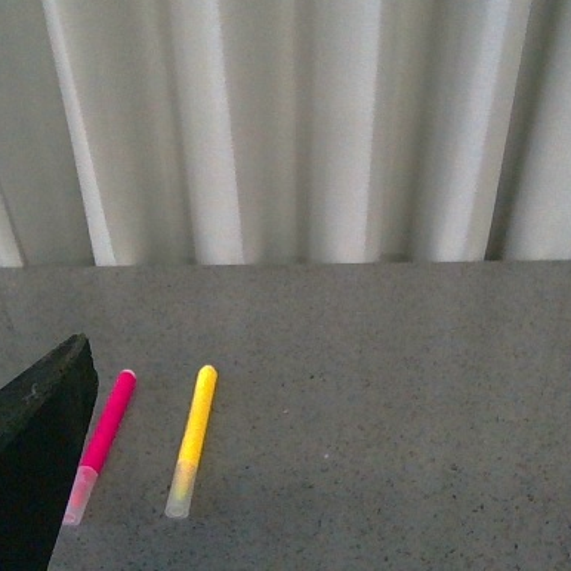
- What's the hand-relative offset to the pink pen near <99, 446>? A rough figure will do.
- Left 0.14 meters, down 0.29 meters and forward 0.21 meters.
